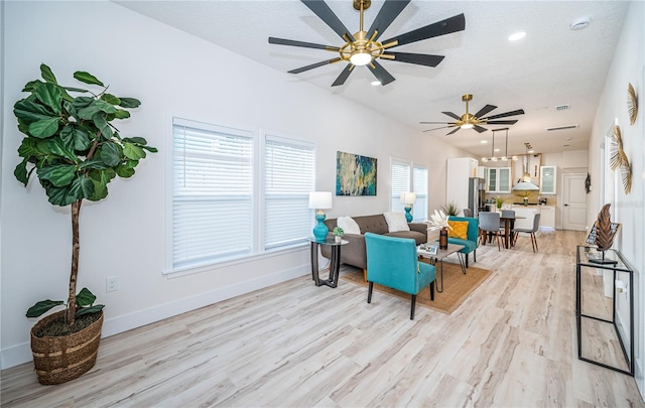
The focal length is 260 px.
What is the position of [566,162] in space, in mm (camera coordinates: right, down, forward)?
(9105, -1539, 9828)

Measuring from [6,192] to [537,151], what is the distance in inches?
524

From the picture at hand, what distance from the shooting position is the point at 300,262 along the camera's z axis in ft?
13.8

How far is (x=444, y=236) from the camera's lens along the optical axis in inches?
159

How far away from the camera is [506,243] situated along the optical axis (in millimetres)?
6461

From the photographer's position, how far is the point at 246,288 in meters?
3.49

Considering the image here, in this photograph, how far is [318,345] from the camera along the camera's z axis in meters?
2.37

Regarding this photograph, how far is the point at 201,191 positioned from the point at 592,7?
4.25 meters

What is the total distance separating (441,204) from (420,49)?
237 inches

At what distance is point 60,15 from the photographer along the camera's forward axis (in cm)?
221

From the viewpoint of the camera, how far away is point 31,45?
6.87 feet

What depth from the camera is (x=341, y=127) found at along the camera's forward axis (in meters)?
4.84

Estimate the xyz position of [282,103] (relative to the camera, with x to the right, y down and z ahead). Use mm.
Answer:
(-585, -1481, 3877)

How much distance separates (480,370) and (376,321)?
39.0 inches

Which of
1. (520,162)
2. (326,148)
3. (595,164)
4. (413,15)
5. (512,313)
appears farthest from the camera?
(520,162)

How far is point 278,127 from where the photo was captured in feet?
12.5

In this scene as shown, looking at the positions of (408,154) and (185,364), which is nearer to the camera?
(185,364)

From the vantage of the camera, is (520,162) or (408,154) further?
(520,162)

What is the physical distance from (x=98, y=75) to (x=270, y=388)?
9.96 ft

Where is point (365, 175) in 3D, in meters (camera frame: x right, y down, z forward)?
(0.87, -0.57, 5.36)

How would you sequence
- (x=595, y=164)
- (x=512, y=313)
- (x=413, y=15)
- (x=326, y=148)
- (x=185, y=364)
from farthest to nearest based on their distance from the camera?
(x=595, y=164), (x=326, y=148), (x=512, y=313), (x=413, y=15), (x=185, y=364)

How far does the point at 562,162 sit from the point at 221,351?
12.9 m

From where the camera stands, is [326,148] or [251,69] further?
[326,148]
